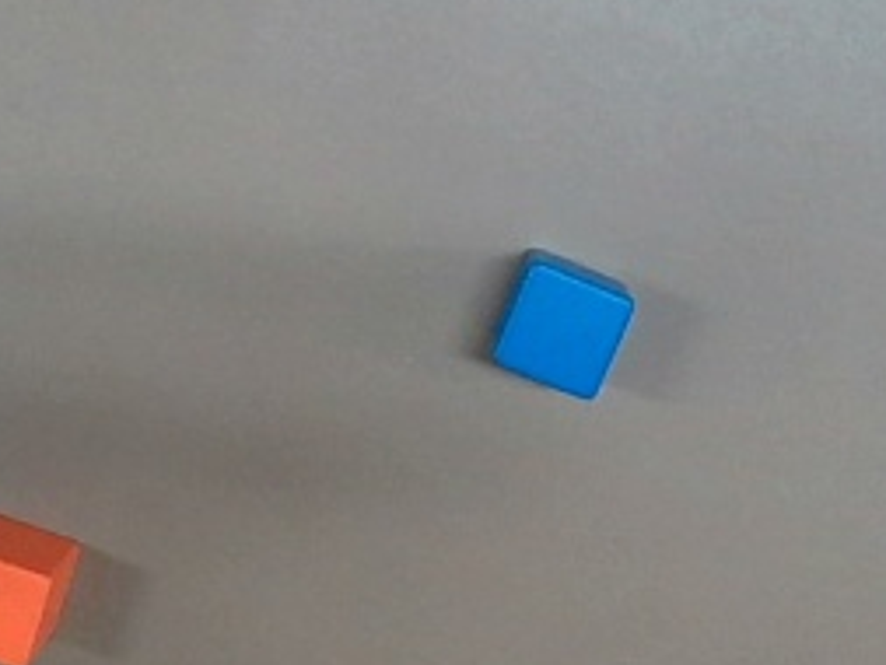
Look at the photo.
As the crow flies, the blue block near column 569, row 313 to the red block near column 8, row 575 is 11.2 inches.
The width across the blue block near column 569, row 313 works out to 1.9 inches.
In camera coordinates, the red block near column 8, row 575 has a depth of 24.7 inches.
